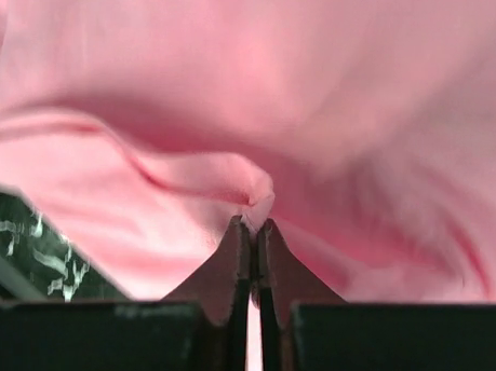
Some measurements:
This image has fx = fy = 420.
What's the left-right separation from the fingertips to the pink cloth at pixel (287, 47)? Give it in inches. Right by 0.5 inches.
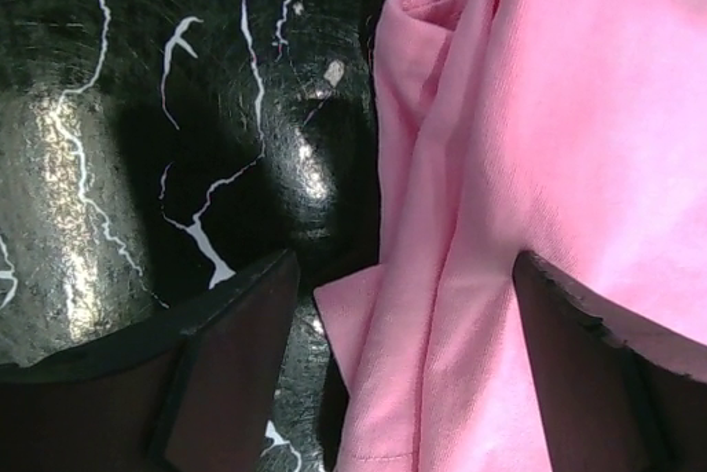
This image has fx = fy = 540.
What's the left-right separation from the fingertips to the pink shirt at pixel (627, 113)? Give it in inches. Right by 2.4 inches.
